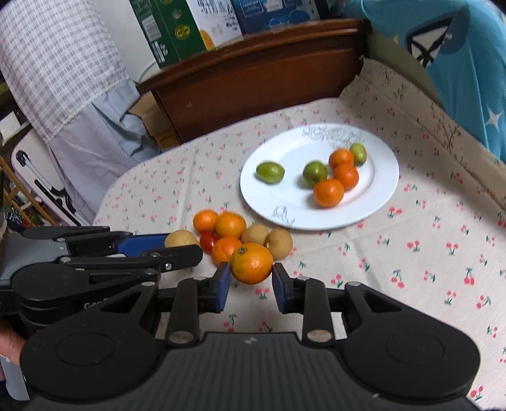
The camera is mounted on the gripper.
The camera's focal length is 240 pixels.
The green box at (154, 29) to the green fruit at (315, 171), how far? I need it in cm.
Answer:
around 41.0 cm
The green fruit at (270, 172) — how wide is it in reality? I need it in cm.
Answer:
around 3.6 cm
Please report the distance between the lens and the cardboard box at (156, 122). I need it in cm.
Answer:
around 62.5 cm
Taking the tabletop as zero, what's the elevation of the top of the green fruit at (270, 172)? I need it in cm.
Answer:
around 2.6 cm
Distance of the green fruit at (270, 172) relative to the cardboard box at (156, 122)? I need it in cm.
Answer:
around 50.4 cm
